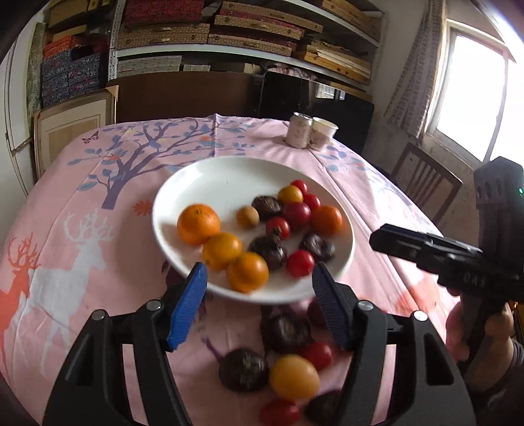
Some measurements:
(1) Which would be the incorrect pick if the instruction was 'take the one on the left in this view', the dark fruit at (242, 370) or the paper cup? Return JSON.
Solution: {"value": "the paper cup"}
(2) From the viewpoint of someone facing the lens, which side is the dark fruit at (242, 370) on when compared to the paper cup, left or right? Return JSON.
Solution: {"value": "right"}
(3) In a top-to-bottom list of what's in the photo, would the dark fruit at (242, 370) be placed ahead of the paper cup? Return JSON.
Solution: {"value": "no"}
